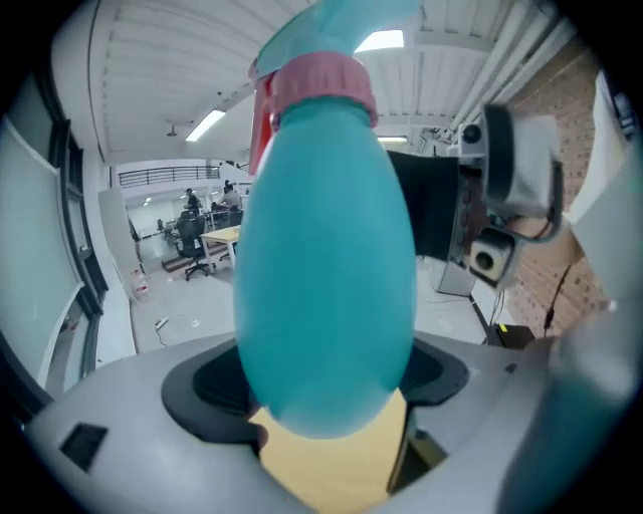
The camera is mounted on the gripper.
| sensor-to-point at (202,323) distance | 1.42 metres |
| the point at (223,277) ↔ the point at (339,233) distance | 2.95 metres |
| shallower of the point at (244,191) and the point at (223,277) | the point at (223,277) |
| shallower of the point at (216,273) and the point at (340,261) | the point at (340,261) |
